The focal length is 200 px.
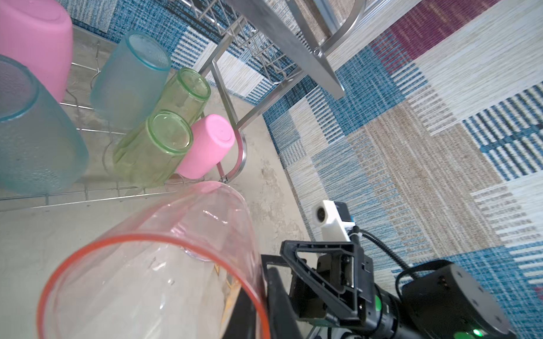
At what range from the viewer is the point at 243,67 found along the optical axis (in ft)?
2.183

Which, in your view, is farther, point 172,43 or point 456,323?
point 172,43

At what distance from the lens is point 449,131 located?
21.16 inches

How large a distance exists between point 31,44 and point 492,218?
84.8cm

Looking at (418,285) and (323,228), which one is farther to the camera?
(323,228)

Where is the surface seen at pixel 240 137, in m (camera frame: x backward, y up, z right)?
(-0.354, 0.055, -0.057)

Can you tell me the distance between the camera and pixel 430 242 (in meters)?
0.559

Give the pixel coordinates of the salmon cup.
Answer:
(162, 270)

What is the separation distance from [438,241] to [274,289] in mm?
661

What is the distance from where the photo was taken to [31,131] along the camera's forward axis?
5.62 inches

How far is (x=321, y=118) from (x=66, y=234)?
28.35 inches

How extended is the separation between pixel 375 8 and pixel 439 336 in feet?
2.544

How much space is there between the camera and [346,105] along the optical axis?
0.689m

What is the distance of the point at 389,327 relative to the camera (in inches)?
8.76

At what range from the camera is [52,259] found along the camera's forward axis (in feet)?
0.719

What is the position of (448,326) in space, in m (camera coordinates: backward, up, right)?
(-0.202, -0.142, 0.171)

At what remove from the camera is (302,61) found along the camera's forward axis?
15.8 centimetres

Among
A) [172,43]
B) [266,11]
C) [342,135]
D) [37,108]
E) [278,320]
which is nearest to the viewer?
[278,320]
